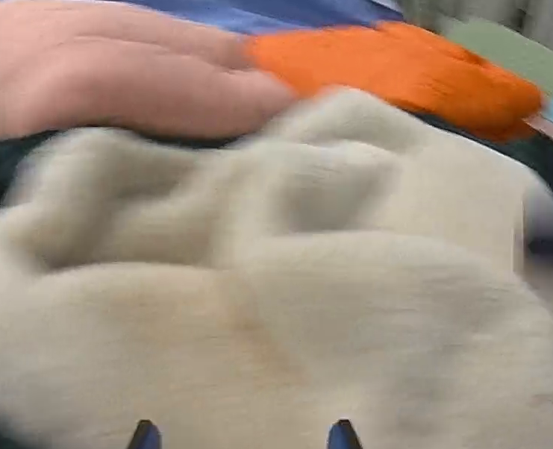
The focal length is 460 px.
Q: I wonder if point [183, 288] is further away from the camera than point [540, 91]. Answer in JSON.
A: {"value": false}
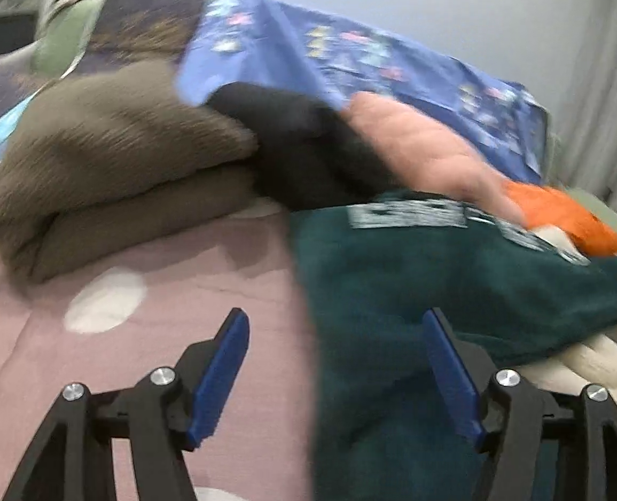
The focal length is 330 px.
Q: I wonder if point [111, 228] is further away from the camera than point [513, 46]. Answer in JSON.
A: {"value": false}
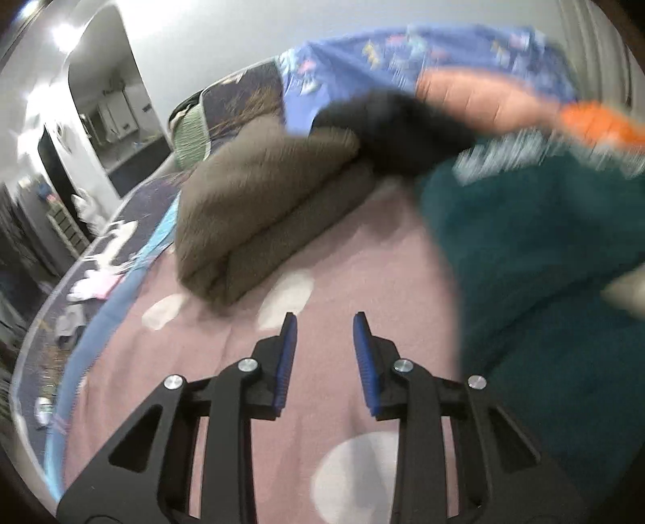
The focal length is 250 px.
Q: I wonder if point [434, 342] is further away from the camera than point [257, 296]. Answer in JSON.
A: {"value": false}
